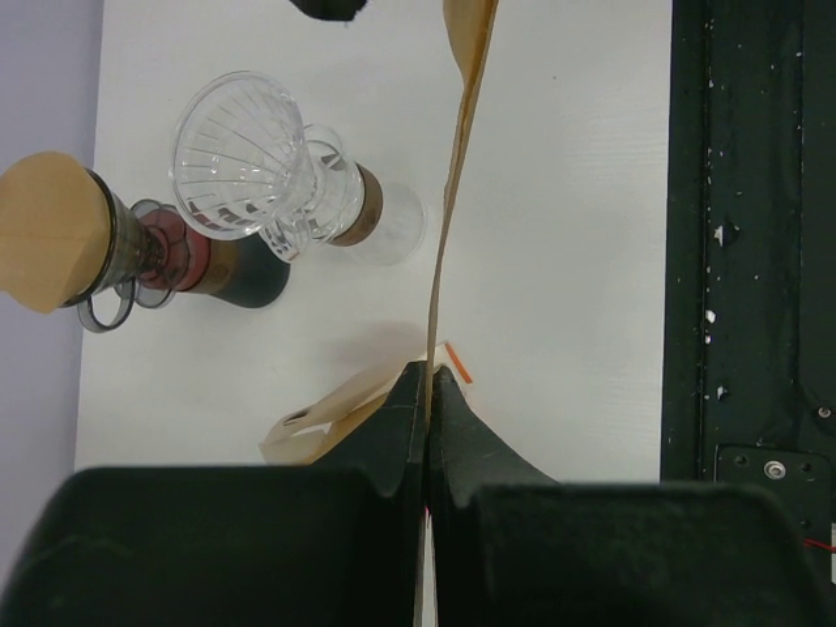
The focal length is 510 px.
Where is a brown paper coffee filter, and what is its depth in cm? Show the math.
Location: (54, 208)
Edges: (54, 153), (54, 308)
Size in the image = 308 - 153 = 155 px
True size: about 10.8 cm
Distance = focal length * true size / size in the image = 510 * 10.8 / 155 = 35.5 cm
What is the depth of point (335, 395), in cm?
44.9
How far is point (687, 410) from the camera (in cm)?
40.2
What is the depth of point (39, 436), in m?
0.644
